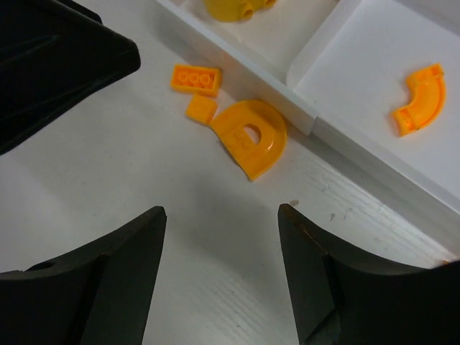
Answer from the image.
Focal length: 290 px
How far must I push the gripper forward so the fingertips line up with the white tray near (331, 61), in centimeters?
about 9.0 cm
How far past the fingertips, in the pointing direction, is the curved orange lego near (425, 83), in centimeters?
about 6.3 cm
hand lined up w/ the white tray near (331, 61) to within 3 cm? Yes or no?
no
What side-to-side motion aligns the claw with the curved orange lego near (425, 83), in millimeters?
118 mm to the right
